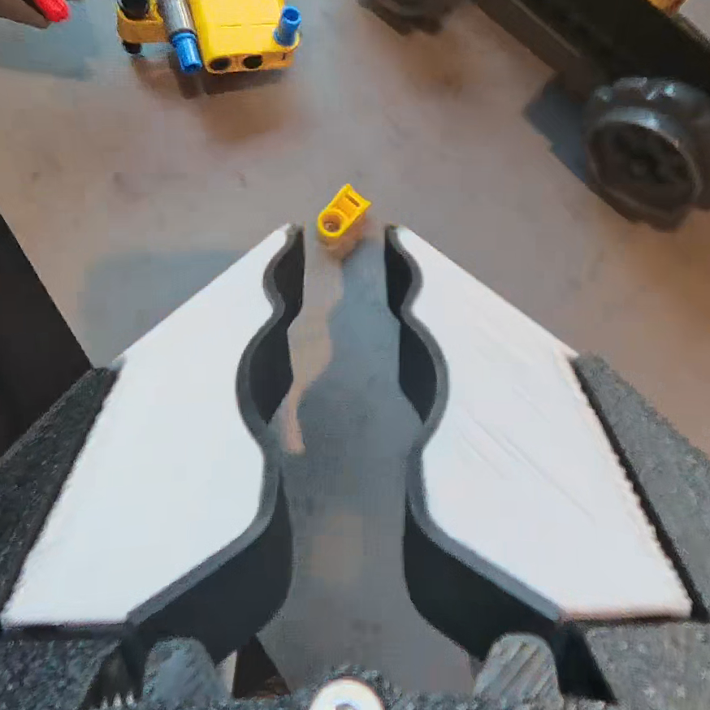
What distance separates the spot at x=330, y=612 from the camera?
a. 65 centimetres
b. 16 centimetres
c. 26 centimetres
d. 41 centimetres
Answer: b
What's the camera depth reading for the small yellow connector located at x=342, y=212?
a. 16 centimetres
b. 9 centimetres
Answer: a
Which object lies further away from the lens, the spot at x=691, y=111 or the spot at x=263, y=653?
a. the spot at x=691, y=111
b. the spot at x=263, y=653
Answer: b
For the log: distance between the small yellow connector located at x=342, y=212 and the spot at x=263, y=653?
a. 11 centimetres
b. 17 centimetres
Answer: a
Hey, which is nearer the camera, the spot at x=704, y=435 or the spot at x=232, y=294?
a. the spot at x=232, y=294
b. the spot at x=704, y=435
Answer: a
What distance separates the spot at x=117, y=335 from the camera?
a. 32 centimetres
b. 8 centimetres
c. 16 centimetres
Answer: c
